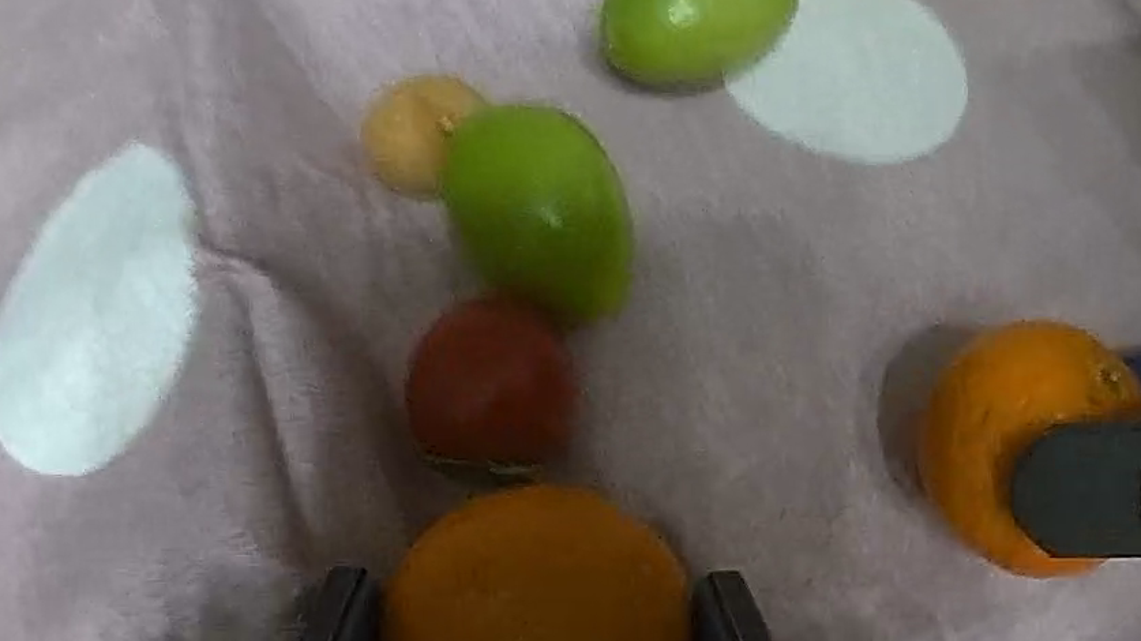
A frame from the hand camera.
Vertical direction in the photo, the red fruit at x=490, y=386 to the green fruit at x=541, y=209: up.
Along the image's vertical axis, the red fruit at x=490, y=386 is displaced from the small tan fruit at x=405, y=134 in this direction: down.
